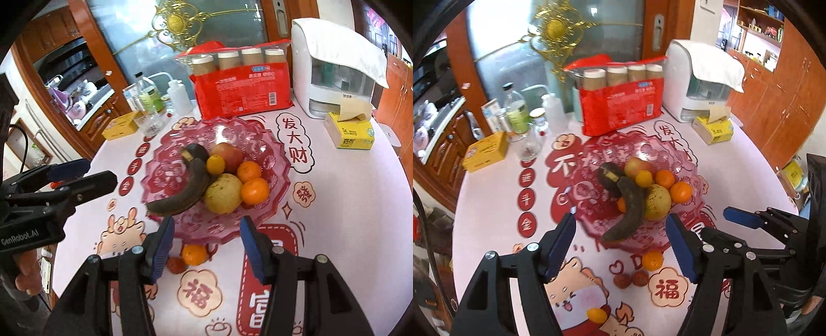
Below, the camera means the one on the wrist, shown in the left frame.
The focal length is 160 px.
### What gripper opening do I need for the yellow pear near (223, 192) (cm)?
The physical width of the yellow pear near (223, 192) comes out to 6.9 cm.

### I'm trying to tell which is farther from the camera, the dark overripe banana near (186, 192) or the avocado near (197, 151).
Between the dark overripe banana near (186, 192) and the avocado near (197, 151), the greater distance from the camera belongs to the avocado.

